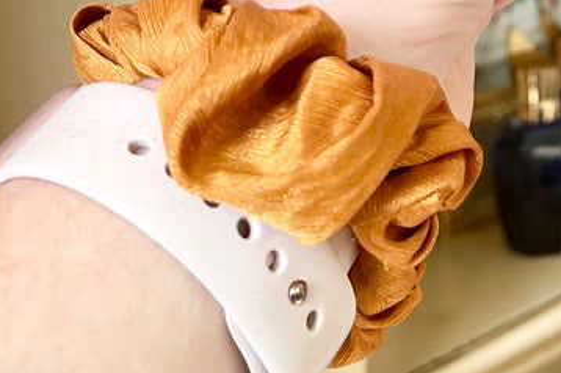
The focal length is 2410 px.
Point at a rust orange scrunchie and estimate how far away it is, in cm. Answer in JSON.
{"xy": [295, 132], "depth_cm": 44.3}
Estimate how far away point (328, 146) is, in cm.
44.5
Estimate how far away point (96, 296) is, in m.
0.434
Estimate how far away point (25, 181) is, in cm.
44.6
